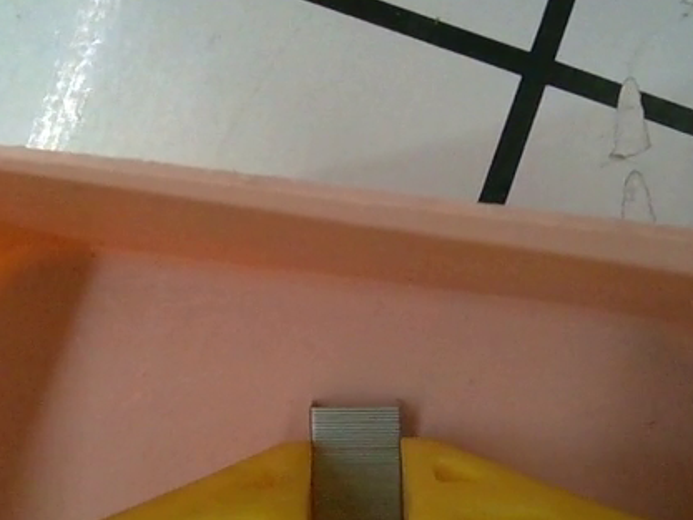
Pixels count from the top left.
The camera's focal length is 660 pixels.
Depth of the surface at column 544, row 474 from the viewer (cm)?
10 centimeters
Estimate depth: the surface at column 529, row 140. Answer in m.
0.10 meters
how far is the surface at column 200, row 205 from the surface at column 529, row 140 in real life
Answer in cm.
6 centimeters
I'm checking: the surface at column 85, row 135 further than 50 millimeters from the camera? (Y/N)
Y
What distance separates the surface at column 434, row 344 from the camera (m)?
0.10 meters
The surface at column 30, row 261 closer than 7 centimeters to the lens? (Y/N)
N
